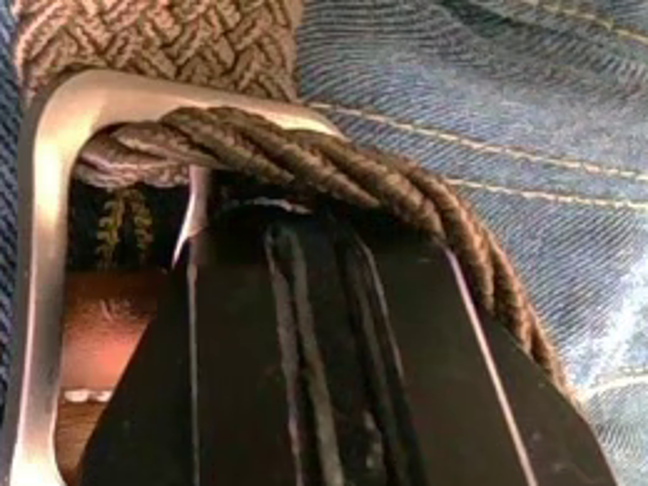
How far back from the lens is the spot at pixel (46, 100)?
0.084 meters
Need depth of the spot at pixel (584, 484) from the camera.
0.063 meters
Check which of the spot at pixel (564, 220) and the spot at pixel (135, 400) is farther from the camera.
the spot at pixel (564, 220)
